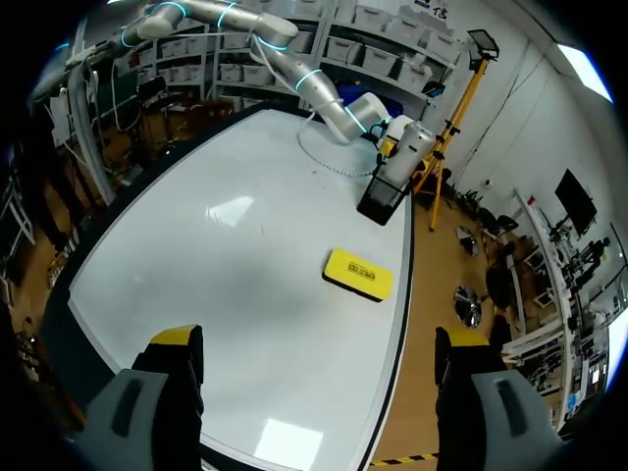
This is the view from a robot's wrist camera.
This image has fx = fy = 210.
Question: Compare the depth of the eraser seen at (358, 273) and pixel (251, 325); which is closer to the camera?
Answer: pixel (251, 325)

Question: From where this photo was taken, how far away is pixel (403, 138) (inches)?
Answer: approx. 11.1 inches

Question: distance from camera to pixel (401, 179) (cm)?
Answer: approx. 33.9 centimetres

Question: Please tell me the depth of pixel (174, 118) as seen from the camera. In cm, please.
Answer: approx. 192.5 centimetres

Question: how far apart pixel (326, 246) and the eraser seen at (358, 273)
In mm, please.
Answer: approx. 78 millimetres

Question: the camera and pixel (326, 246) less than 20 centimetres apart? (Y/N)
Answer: N

